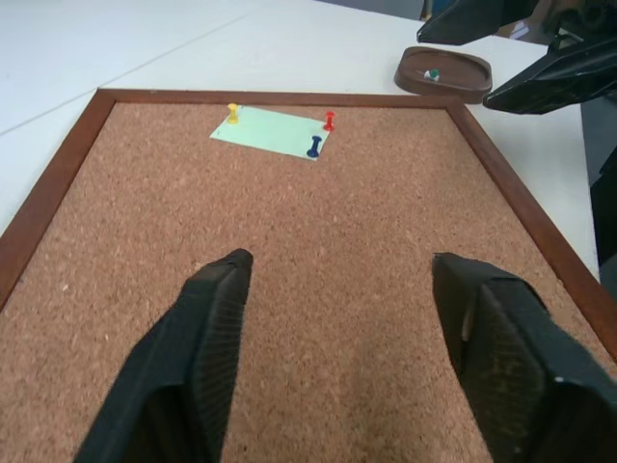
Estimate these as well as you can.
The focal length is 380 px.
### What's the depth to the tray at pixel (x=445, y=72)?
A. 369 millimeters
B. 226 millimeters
A. 369 millimeters

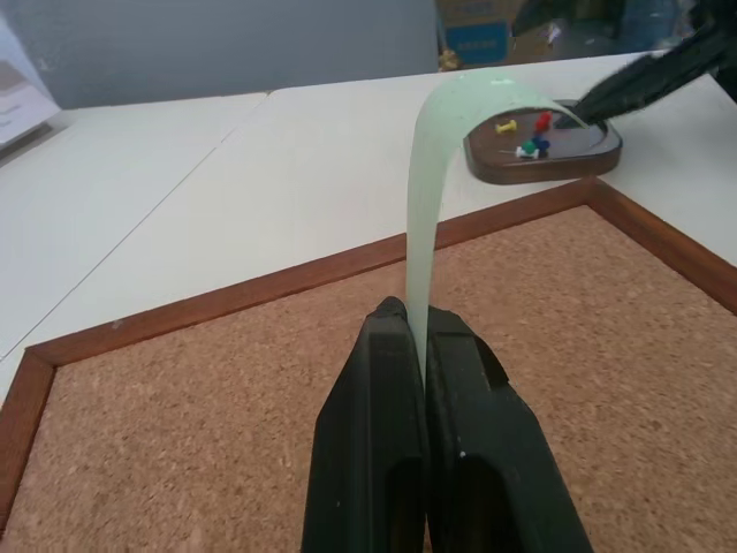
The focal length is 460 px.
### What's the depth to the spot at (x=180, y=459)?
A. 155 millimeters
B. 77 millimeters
A. 155 millimeters

